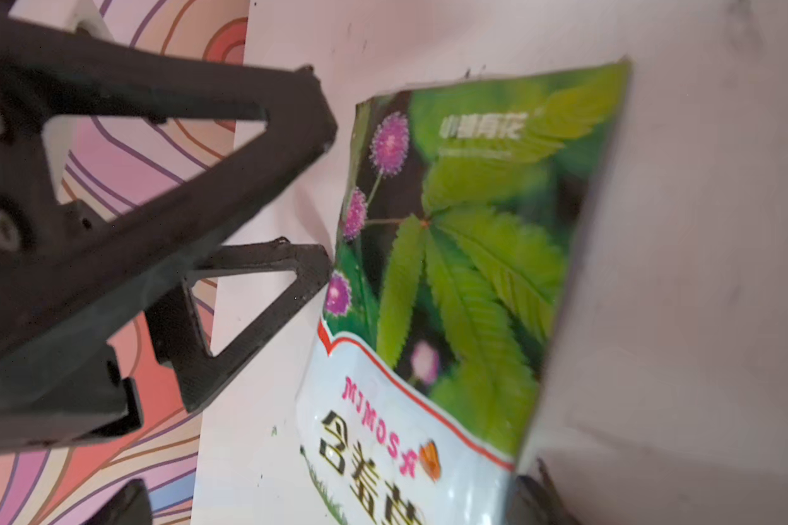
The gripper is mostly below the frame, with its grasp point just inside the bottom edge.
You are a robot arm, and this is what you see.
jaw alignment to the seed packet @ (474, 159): right by 3.8 cm / up by 5.8 cm
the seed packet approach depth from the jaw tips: 5.7 cm
